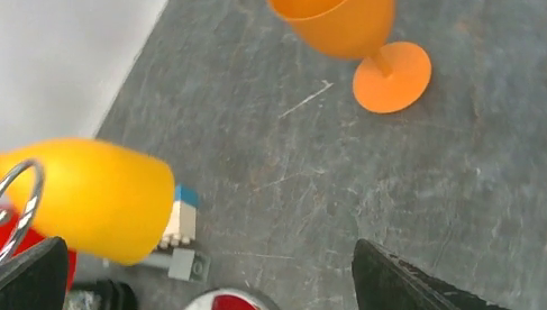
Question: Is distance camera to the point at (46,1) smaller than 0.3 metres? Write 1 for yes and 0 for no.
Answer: 0

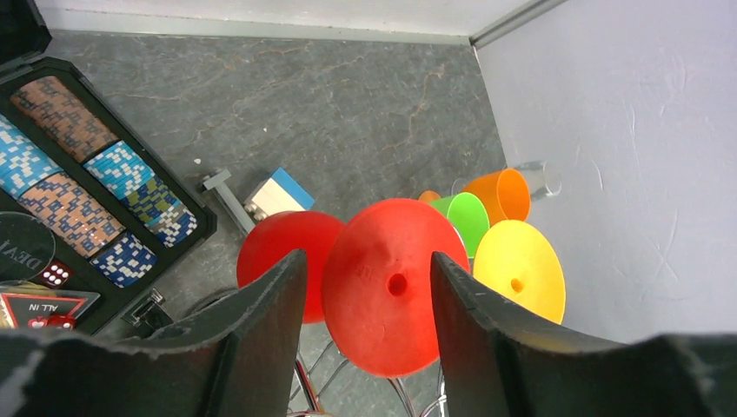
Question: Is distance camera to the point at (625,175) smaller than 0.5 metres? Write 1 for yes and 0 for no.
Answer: 0

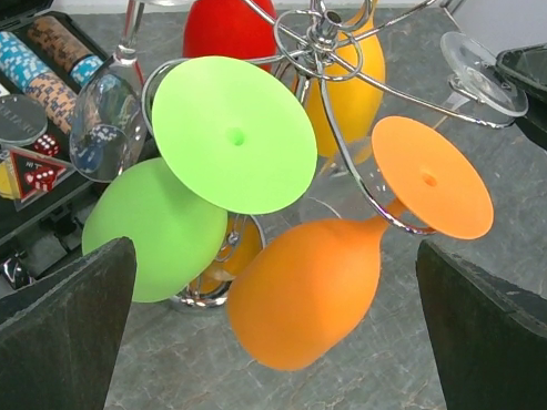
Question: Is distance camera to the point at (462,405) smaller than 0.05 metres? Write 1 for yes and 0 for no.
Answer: 0

